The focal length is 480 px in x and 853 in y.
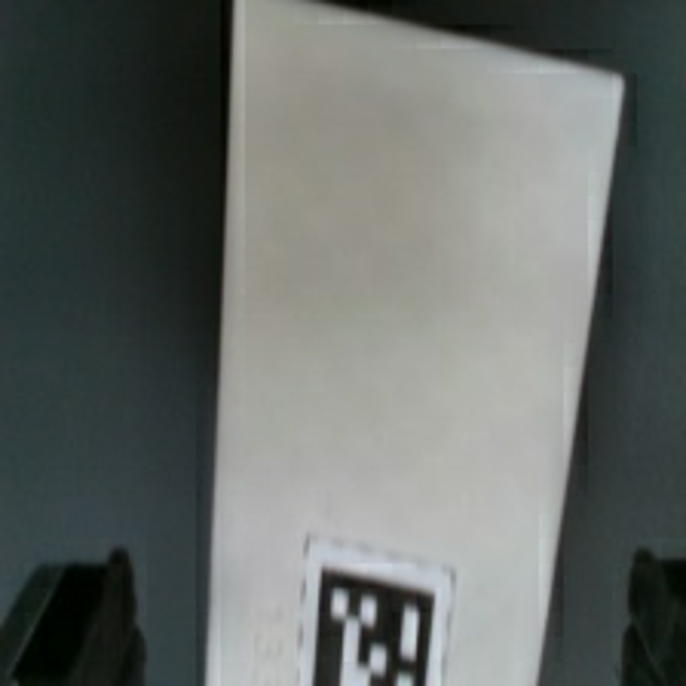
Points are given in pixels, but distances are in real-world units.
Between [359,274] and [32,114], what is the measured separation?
78 millimetres

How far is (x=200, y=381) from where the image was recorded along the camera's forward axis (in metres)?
0.11

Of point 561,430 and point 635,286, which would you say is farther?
point 635,286

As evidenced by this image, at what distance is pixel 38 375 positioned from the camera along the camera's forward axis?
0.364 ft

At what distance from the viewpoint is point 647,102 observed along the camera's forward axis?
10.1 centimetres

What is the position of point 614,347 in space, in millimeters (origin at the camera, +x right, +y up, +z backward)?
(59, -1, -108)

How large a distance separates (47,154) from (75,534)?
0.165ft

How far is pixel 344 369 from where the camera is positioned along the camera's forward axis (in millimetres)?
79

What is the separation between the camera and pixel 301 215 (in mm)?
76

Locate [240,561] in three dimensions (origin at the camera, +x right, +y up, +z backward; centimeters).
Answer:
(-1.8, -2.2, -8.3)

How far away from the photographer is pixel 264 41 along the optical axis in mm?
72

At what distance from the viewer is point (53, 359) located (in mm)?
111

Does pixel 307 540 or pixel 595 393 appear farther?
pixel 595 393

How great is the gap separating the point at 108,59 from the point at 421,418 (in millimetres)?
78

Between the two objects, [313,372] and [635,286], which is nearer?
[313,372]

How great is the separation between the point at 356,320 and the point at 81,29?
0.07m

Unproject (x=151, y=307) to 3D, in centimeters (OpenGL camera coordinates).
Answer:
(-4.4, 0.4, -10.9)

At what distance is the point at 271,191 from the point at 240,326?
13 mm

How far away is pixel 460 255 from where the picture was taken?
0.08m

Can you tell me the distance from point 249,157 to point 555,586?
91 millimetres

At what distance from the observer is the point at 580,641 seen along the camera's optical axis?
0.384 feet
